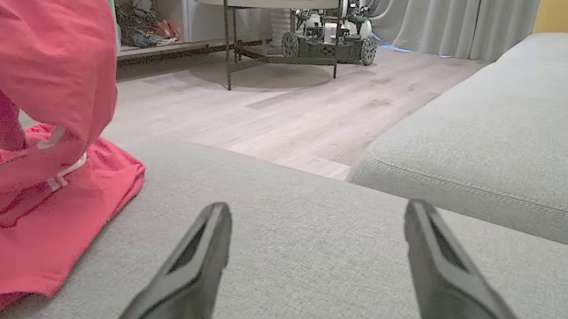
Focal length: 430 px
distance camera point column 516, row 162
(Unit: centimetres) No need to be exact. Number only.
57
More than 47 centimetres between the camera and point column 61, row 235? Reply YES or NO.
NO.
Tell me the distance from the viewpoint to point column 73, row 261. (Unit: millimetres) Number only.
303
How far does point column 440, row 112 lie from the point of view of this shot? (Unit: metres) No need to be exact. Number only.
0.77
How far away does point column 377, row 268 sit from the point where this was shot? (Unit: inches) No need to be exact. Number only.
12
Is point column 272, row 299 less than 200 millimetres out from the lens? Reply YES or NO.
NO.
